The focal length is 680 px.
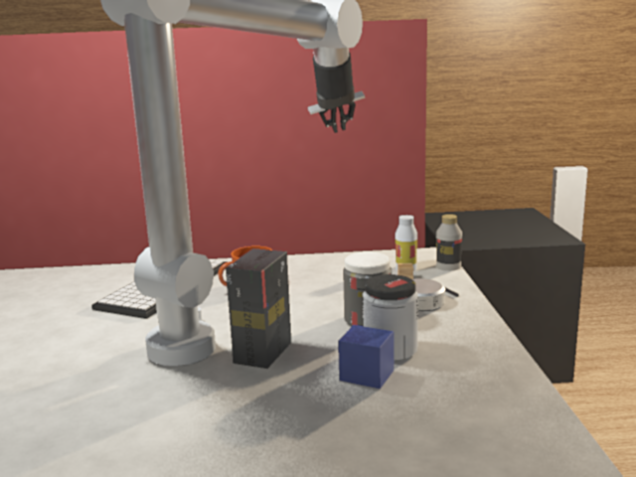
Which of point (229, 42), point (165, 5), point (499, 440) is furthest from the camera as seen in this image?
point (229, 42)

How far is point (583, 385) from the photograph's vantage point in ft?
8.457

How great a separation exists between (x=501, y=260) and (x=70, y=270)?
1510 mm

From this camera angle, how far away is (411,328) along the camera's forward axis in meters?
1.059

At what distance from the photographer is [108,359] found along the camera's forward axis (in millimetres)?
1110

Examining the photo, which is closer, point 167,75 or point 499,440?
point 499,440

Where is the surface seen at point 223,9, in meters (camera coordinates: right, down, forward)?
(-0.144, -0.347, 1.026)

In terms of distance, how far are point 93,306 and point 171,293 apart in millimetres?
339

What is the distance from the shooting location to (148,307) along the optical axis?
1.275m

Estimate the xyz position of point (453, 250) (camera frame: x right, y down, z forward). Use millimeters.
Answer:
(287, 26, 1436)

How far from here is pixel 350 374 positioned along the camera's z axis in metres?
1.004

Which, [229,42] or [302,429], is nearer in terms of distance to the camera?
[302,429]

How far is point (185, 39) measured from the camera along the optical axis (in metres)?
1.713

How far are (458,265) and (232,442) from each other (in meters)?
0.739

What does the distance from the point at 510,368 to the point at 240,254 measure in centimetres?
60.8

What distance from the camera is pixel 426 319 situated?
47.92 inches

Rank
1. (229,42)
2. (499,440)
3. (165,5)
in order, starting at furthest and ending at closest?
(229,42), (165,5), (499,440)

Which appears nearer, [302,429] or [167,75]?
[302,429]

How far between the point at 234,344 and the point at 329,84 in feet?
1.767

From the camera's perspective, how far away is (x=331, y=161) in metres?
1.827

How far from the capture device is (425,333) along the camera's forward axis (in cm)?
116.3

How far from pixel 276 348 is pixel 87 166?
0.965m

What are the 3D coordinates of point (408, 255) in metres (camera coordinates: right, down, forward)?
(0.193, 0.037, 1.440)
